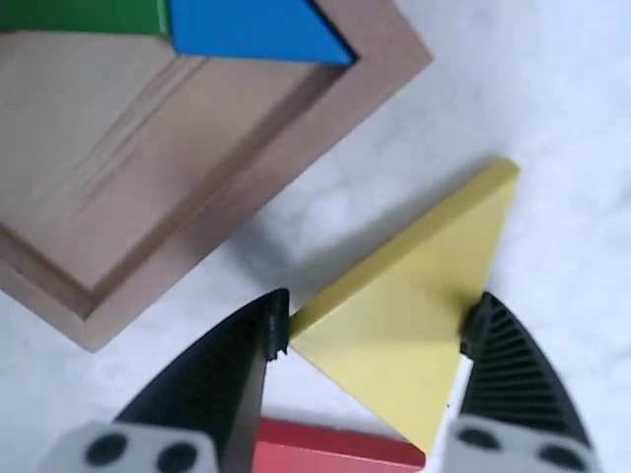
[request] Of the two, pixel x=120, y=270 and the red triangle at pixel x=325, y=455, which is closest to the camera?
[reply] pixel x=120, y=270
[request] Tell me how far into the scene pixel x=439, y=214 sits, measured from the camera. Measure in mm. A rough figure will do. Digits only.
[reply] 103
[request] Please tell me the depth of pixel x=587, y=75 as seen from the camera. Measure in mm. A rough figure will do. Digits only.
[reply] 89
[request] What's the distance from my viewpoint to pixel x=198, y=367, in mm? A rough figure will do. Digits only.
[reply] 93
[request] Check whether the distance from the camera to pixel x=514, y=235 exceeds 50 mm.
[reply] yes
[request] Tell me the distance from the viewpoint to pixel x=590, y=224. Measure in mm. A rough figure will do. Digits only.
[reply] 106
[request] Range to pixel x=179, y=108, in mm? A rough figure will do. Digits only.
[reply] 97
